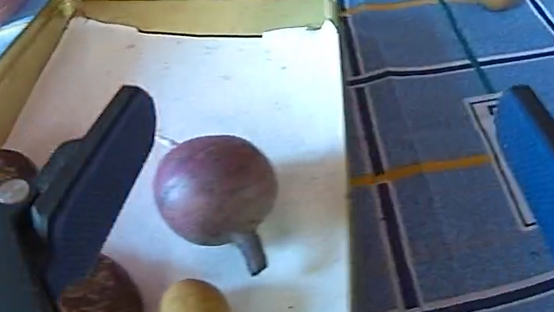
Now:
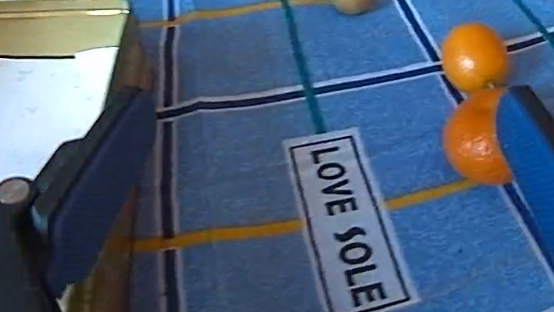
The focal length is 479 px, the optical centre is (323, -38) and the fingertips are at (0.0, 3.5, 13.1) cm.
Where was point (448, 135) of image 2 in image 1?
out of view
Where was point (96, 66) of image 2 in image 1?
[286, 43]
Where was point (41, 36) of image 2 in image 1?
[226, 17]
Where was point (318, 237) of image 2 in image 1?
[505, 166]
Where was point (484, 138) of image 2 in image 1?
out of view
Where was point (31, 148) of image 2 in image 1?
[232, 110]
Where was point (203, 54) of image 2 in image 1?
[382, 35]
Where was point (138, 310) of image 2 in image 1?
[364, 233]
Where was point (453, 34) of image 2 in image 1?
out of view
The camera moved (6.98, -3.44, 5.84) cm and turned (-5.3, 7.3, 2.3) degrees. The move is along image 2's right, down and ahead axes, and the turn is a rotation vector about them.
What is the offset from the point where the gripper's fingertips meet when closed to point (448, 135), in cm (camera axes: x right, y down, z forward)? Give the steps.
Same point in image 1: out of view, so can't triangulate
Depth: about 19.7 cm
Right of the camera: about 5.5 cm
Down from the camera: about 7.7 cm
From the fingertips = (right, down, depth) - fingertips = (5.5, 7.7, 19.7) - (0.0, 3.5, 13.1) = (5.5, 4.2, 6.6) cm
Between the fingers? no
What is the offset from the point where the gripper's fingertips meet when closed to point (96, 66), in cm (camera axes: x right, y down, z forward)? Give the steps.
Same point in image 1: (286, 43)
Lens distortion: too large to triangulate
Depth: about 25.3 cm
Right of the camera: about -13.2 cm
Down from the camera: about 6.1 cm
From the fingertips = (right, down, depth) - fingertips = (-13.2, 6.1, 25.3) - (0.0, 3.5, 13.1) = (-13.2, 2.6, 12.2) cm
Between the fingers? no
